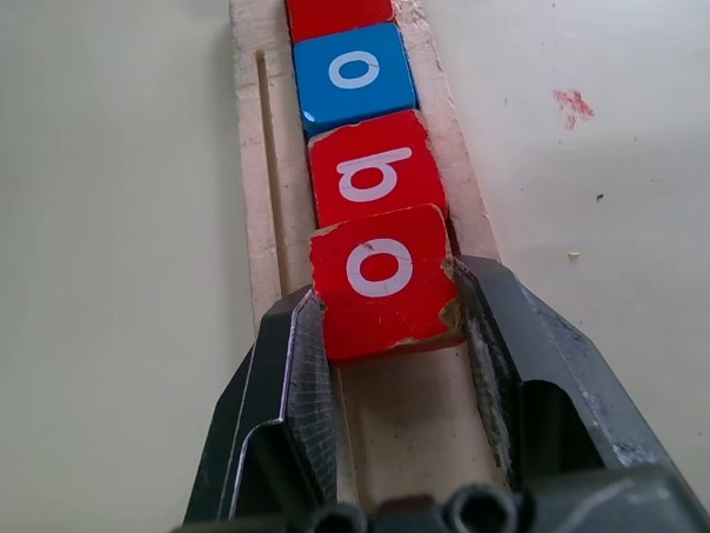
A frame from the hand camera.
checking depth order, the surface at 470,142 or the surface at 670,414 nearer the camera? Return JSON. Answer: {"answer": "surface at 670,414"}
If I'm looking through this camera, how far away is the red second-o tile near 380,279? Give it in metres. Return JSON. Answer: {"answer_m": 0.098}
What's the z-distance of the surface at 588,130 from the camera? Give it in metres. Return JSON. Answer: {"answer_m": 0.129}
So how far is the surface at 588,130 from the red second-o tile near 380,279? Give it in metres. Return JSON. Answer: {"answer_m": 0.079}
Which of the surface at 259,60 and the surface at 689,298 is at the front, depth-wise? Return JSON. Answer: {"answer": "surface at 689,298"}
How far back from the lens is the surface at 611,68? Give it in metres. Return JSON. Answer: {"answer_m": 0.135}
